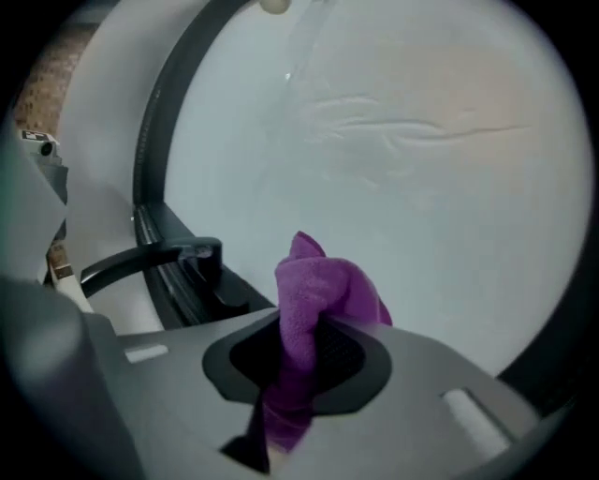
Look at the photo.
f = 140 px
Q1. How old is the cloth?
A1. Can't tell from the photo.

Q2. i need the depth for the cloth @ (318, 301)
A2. About 8.5 centimeters

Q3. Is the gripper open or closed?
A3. The gripper looks closed on something.

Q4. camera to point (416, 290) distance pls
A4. About 9.7 centimeters

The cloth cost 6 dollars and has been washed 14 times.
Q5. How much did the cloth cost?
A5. The cloth cost 6 dollars.

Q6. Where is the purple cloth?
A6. In the gripper.

